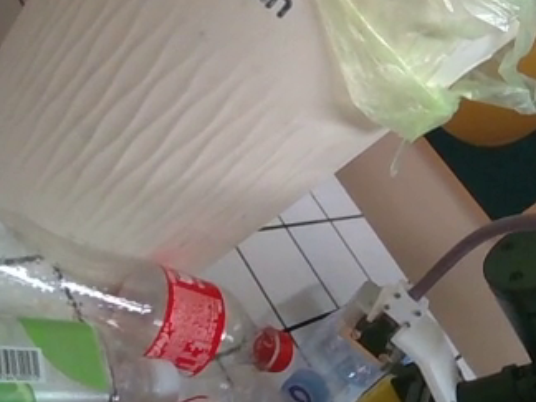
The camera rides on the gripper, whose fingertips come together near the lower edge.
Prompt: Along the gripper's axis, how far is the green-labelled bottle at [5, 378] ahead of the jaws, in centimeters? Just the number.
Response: 14.0

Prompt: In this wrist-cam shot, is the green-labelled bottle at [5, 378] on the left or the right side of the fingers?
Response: left

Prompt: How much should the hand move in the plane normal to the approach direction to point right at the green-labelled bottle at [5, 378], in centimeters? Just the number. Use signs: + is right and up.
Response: -10.4, -13.7

